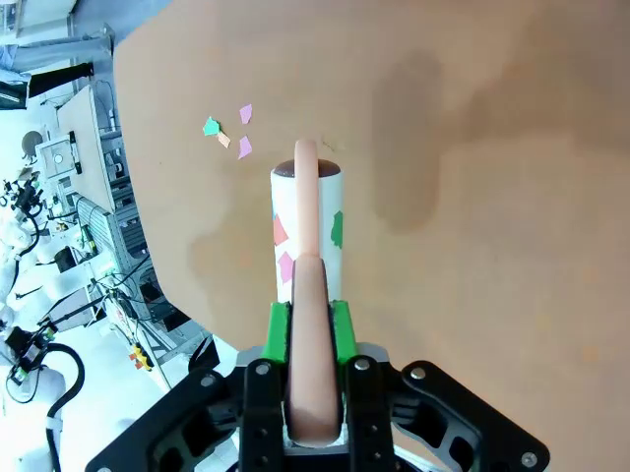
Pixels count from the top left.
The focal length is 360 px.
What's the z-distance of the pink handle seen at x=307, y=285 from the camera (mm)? 158 millimetres.
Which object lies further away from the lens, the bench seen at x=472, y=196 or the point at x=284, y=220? The bench seen at x=472, y=196.
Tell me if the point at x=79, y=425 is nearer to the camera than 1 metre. No.
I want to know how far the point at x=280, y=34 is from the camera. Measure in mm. 307 millimetres.
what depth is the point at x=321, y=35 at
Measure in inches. 10.8 inches.
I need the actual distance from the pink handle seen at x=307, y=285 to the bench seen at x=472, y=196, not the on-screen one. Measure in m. 0.145 metres.
